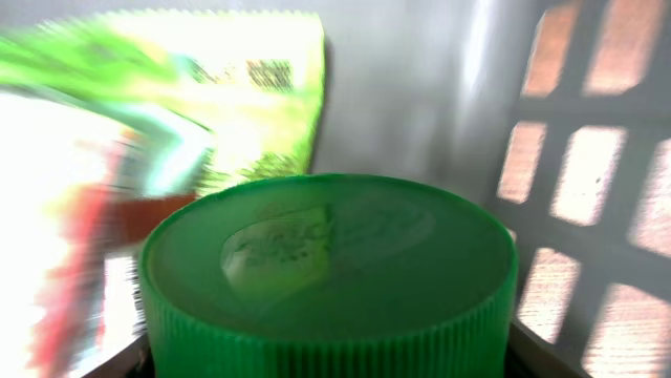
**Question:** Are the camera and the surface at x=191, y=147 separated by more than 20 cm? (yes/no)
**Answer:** no

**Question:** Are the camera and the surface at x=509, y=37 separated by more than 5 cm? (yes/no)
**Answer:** yes

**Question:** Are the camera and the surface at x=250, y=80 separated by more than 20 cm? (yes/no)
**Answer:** no

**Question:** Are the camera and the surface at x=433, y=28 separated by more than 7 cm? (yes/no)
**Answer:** yes

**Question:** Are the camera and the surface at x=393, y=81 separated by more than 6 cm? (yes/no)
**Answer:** yes

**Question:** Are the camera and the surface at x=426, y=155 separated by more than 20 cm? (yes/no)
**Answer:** no

